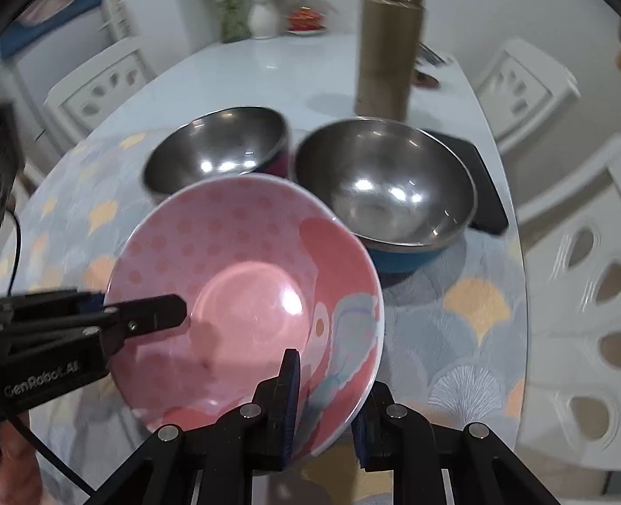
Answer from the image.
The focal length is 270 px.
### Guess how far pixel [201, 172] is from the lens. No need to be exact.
23 centimetres.

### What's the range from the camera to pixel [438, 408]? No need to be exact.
14 centimetres.

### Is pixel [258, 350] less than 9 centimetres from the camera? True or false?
False.

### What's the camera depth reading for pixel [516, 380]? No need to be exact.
14 centimetres.

